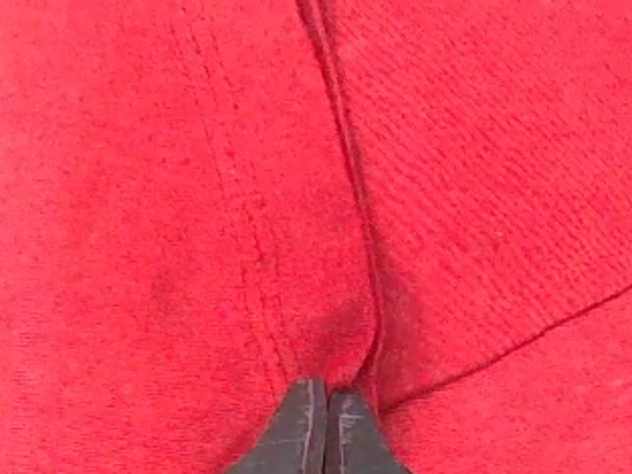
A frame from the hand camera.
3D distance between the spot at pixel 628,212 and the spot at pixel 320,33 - 6.6 cm
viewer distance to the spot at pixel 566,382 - 15.0 cm
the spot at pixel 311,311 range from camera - 15.4 cm
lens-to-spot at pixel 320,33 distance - 15.2 cm
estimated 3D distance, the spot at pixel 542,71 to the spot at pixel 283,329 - 6.8 cm
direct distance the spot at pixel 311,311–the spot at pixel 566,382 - 5.1 cm
